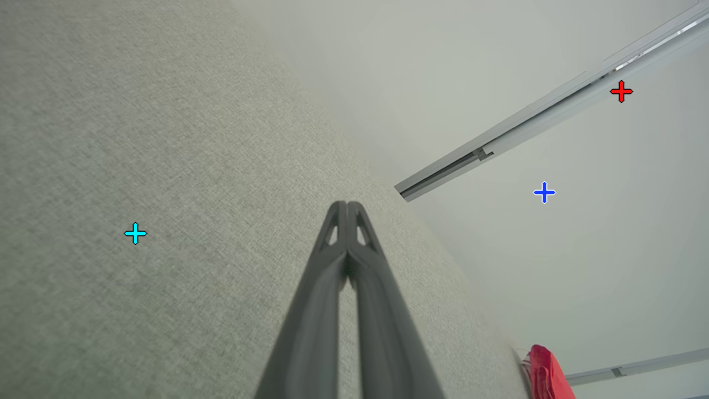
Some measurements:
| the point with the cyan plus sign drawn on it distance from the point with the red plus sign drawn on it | 32.9 inches |
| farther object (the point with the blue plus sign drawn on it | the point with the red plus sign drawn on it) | the point with the blue plus sign drawn on it |
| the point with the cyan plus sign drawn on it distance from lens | 5.2 inches |
